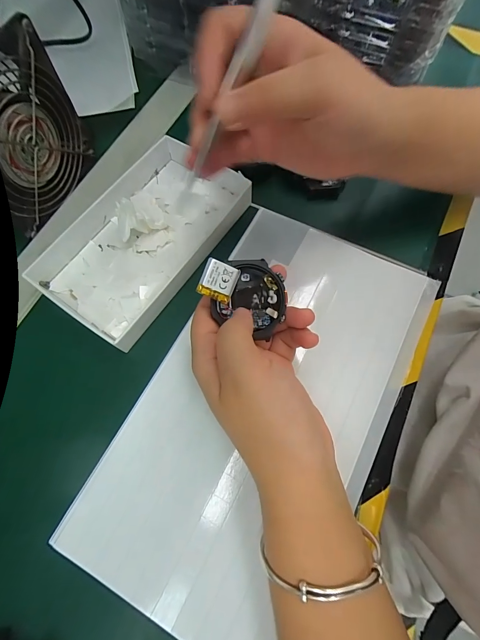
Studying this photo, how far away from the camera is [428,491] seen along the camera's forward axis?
239mm

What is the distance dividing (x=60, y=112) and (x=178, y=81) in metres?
0.14

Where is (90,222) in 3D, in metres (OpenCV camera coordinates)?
(-0.131, -0.085, 0.270)

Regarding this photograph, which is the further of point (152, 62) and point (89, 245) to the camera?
point (152, 62)

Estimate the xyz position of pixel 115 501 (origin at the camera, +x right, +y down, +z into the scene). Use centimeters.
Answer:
(-8.4, 12.2, 20.8)

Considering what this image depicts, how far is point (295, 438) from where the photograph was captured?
14.5 centimetres

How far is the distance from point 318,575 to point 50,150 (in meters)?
0.35

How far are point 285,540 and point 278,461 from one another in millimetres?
39

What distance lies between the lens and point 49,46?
36.7 centimetres

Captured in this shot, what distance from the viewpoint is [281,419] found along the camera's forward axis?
145 mm

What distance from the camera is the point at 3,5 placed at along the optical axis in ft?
1.38

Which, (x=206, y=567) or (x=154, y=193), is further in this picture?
(x=154, y=193)

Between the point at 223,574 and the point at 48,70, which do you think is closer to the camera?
the point at 223,574

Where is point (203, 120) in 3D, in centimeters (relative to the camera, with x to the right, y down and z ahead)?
(-2.1, -11.2, 17.3)

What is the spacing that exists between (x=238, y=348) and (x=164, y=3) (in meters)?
0.34

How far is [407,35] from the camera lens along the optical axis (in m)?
0.24

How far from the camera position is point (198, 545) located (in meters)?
0.20

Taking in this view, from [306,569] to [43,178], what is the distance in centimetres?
33.7

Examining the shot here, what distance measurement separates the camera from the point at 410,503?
10.01 inches

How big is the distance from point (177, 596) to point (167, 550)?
0.98 inches

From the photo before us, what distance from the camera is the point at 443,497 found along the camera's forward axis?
0.716ft

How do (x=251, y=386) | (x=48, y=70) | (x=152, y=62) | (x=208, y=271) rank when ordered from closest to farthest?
(x=251, y=386)
(x=208, y=271)
(x=48, y=70)
(x=152, y=62)

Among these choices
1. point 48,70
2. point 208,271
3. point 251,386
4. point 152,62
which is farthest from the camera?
point 152,62
